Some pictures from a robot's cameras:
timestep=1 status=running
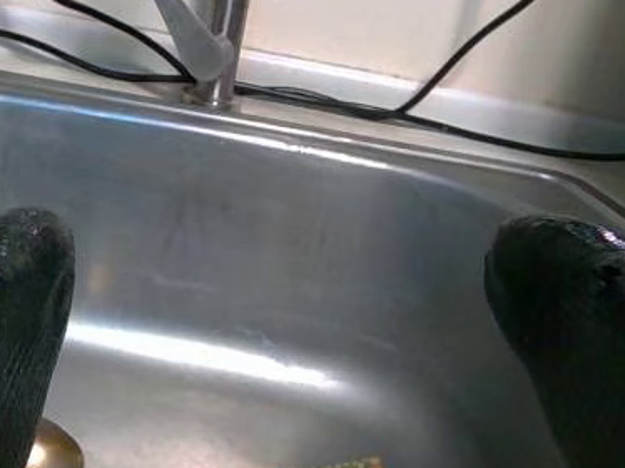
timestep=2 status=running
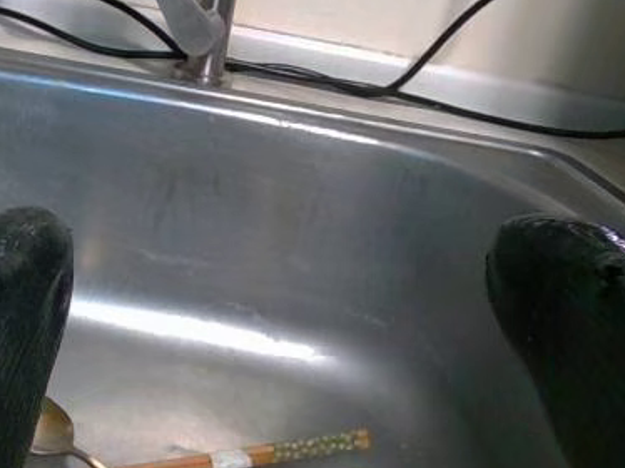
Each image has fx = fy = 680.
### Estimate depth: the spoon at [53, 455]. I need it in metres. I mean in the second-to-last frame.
0.391 m

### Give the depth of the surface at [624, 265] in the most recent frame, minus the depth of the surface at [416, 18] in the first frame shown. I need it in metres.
-0.466 m

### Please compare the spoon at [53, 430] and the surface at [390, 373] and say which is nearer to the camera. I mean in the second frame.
the spoon at [53, 430]

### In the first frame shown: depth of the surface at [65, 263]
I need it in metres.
0.094 m

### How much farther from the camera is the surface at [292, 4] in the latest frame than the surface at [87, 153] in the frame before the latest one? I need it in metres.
0.088 m

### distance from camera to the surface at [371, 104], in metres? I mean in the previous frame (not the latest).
0.557 m

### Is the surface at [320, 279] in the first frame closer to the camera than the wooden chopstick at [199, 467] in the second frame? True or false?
false

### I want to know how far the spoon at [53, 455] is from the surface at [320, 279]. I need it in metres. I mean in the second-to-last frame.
0.213 m

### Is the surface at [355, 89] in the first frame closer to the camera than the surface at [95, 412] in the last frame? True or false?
false

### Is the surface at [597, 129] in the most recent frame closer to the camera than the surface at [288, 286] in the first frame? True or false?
false

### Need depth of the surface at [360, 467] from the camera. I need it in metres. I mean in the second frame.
0.457 m

